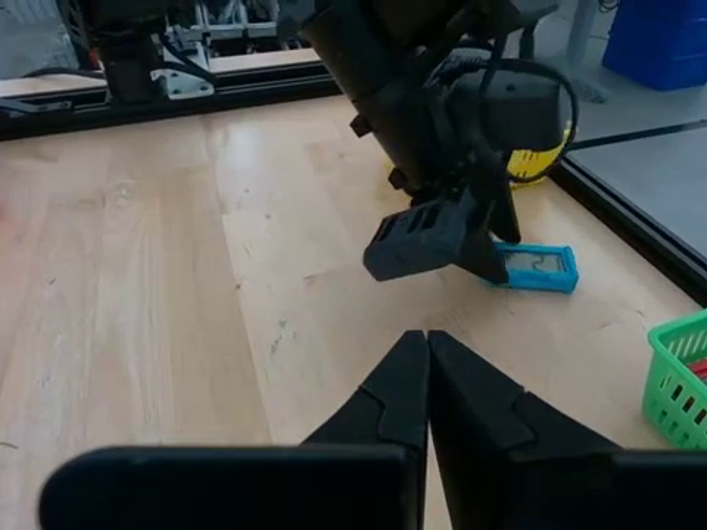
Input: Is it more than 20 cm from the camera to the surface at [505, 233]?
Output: yes
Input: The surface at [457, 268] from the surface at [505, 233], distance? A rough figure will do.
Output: 4 cm
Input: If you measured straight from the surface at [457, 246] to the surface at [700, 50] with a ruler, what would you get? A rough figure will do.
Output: 313 cm
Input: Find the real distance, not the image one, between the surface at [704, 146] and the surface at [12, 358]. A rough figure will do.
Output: 269 cm
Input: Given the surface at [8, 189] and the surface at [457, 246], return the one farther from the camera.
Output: the surface at [8, 189]
